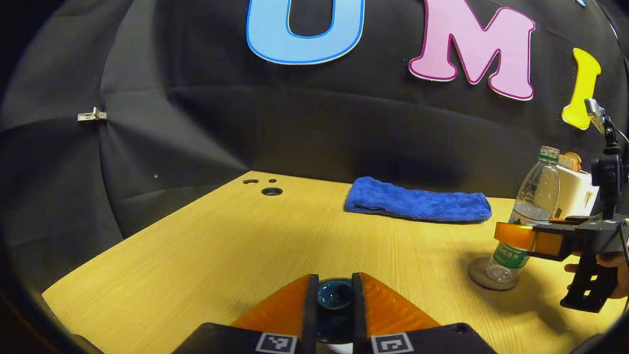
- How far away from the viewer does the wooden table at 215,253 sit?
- 0.334 m
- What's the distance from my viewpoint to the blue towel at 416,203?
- 0.501 m
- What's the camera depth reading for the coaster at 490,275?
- 0.238 m
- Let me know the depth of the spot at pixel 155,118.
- 0.583 m
